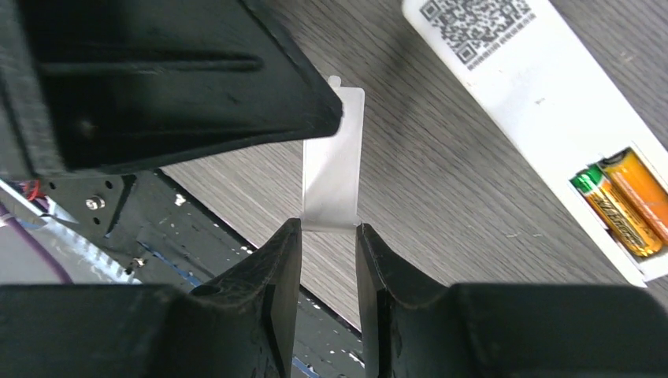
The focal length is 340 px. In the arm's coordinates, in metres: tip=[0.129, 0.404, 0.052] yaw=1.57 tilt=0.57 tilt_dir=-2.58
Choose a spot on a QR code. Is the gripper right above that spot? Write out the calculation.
QR code: pixel (479, 24)
Where the gripper would land: (330, 226)
Offset right in the image: about 0.049 m
Offset up in the image: about 0.082 m
Image right, in the arm's axes = (cos(yaw), sin(yaw)) = (cos(1.57), sin(1.57)) = (0.001, 1.000)
Image up, in the arm's axes = (-sin(yaw), cos(yaw)) = (-1.000, 0.001)
Move = offset right * image right + offset up * image up = 0.049 * (0.001, 1.000) + 0.082 * (-1.000, 0.001) = (-0.082, 0.049) m
New position = tip + move = (0.129, 0.404) + (-0.082, 0.049) = (0.047, 0.453) m
Length of the move = sqrt((-0.082)^2 + 0.049^2) = 0.096 m
Lined up (within 0.02 m)? 0.096 >= 0.02, so no
